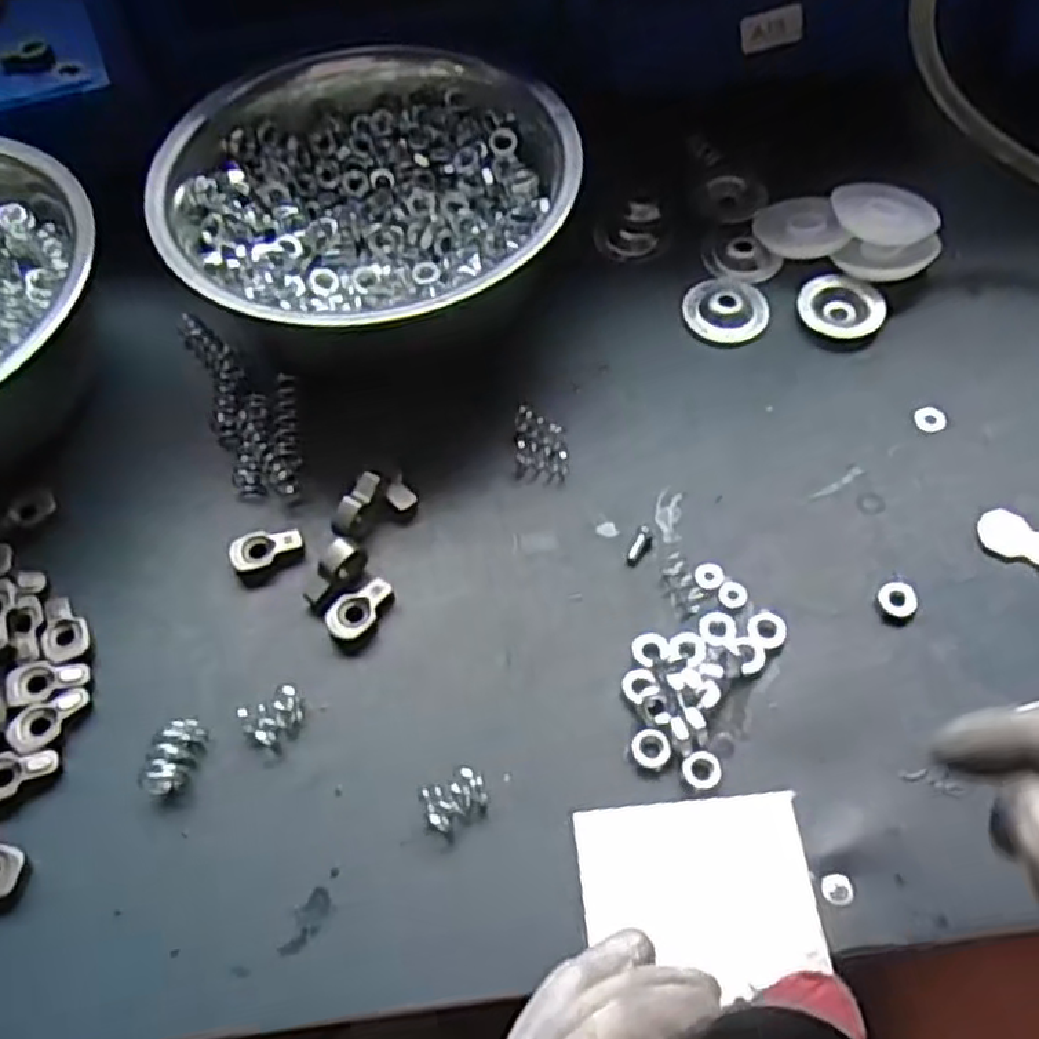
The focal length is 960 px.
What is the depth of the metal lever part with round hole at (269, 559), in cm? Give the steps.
Opposite edges: (227, 554), (304, 554)
Real size ~ 3.1 cm
Apparent size = 304 - 227 = 77 px
Distance from the camera = focal length * real size / apparent size = 960 * 3.1 / 77 = 38.6 cm
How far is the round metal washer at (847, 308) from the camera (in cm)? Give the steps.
Opposite edges: (796, 308), (887, 308)
Real size ~ 4.3 cm
Apparent size = 887 - 796 = 91 px
Distance from the camera = focal length * real size / apparent size = 960 * 4.3 / 91 = 45.4 cm
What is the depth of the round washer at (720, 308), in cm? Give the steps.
Opposite edges: (680, 312), (770, 312)
Real size ~ 4.2 cm
Apparent size = 770 - 680 = 90 px
Distance from the camera = focal length * real size / apparent size = 960 * 4.2 / 90 = 44.8 cm
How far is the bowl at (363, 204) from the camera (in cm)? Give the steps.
Opposite edges: (144, 193), (579, 193)
Real size ~ 19.8 cm
Apparent size = 579 - 144 = 435 px
Distance from the camera = focal length * real size / apparent size = 960 * 19.8 / 435 = 43.7 cm
